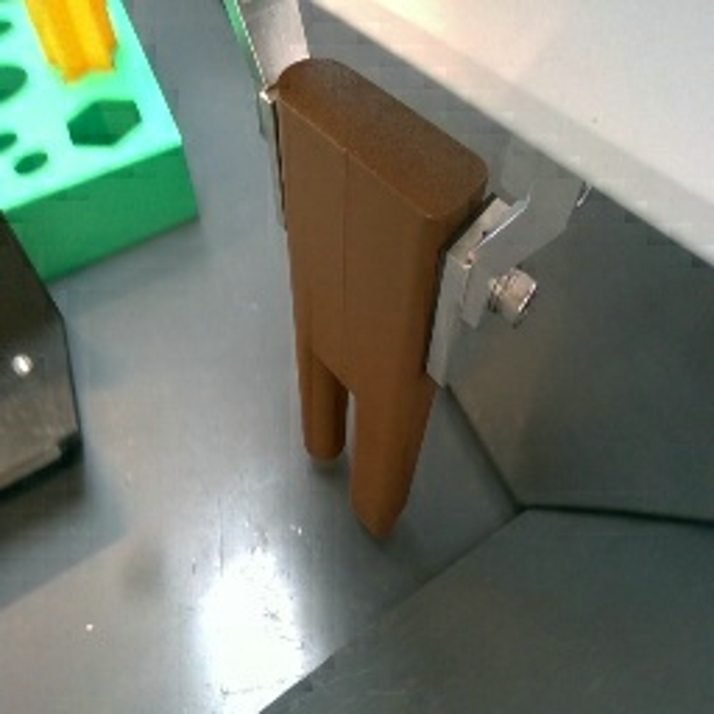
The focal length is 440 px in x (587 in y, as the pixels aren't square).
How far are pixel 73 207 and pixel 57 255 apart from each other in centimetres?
3.1

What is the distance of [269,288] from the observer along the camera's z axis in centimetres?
30.8

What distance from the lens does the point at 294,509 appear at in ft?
0.779

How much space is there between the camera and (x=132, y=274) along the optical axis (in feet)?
1.020

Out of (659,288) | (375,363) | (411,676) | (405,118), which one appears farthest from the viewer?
(659,288)

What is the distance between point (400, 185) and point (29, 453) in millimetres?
244

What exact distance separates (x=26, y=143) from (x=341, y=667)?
1.054ft

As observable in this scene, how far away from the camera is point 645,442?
197 millimetres

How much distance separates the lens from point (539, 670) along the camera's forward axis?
0.516 feet

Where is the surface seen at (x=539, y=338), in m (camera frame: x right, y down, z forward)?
(0.102, -0.007, 0.232)

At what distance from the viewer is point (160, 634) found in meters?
0.208

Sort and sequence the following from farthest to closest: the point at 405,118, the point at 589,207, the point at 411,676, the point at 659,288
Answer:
the point at 589,207, the point at 659,288, the point at 411,676, the point at 405,118

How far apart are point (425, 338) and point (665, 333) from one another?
0.139 metres

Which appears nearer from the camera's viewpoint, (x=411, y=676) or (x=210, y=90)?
(x=411, y=676)

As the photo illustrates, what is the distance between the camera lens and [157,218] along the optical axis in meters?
0.323

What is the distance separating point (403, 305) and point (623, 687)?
0.123m

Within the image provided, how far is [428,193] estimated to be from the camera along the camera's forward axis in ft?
0.341

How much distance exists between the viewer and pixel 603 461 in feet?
0.681

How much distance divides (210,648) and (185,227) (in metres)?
0.228

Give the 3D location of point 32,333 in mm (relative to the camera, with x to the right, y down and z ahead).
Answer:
(-202, -11, 275)

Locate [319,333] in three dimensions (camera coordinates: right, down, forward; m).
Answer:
(-0.011, -0.007, 0.162)

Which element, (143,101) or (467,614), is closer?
(467,614)

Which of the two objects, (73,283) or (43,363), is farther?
(73,283)
